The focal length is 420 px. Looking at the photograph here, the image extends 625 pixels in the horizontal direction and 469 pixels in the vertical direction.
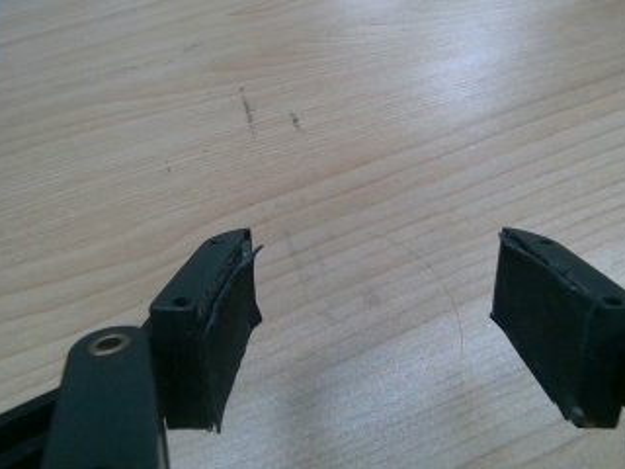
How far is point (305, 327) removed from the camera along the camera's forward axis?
147mm

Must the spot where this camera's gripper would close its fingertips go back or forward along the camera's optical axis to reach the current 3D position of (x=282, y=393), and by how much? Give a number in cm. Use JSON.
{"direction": "forward", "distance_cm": 2.3}

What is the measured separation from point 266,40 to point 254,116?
6.8 centimetres

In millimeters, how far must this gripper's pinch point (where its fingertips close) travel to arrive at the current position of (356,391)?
47

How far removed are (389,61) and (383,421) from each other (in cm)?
17.9

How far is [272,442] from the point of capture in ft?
0.416

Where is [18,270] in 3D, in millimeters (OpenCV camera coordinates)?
(-121, 15, 178)

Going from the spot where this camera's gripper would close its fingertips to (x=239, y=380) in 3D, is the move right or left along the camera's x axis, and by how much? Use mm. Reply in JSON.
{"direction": "left", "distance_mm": 39}

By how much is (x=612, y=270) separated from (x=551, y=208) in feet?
0.102

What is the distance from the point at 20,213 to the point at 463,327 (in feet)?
0.645

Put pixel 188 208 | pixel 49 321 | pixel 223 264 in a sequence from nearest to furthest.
pixel 223 264 < pixel 49 321 < pixel 188 208

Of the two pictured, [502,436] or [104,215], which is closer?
[502,436]

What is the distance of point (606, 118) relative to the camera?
18.0cm

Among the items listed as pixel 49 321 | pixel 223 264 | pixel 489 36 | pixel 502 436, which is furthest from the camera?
pixel 489 36

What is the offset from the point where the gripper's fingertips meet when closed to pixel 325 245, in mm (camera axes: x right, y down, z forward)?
(-10, -2, 53)

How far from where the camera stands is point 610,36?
210 mm

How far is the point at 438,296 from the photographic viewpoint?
0.479ft

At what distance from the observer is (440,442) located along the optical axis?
4.73 inches

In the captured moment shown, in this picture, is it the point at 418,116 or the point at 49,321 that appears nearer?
the point at 49,321

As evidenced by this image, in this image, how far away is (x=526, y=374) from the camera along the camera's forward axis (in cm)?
12.7

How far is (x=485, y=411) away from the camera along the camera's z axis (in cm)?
12.3

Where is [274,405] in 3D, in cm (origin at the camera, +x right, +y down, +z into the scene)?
(-1.2, 5.4, 13.3)

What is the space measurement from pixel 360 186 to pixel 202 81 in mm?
119

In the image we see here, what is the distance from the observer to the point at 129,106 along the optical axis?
0.760ft

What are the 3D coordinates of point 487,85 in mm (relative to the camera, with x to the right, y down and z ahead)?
(86, -73, 203)

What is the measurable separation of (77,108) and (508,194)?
0.227 m

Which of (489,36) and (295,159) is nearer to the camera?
(295,159)
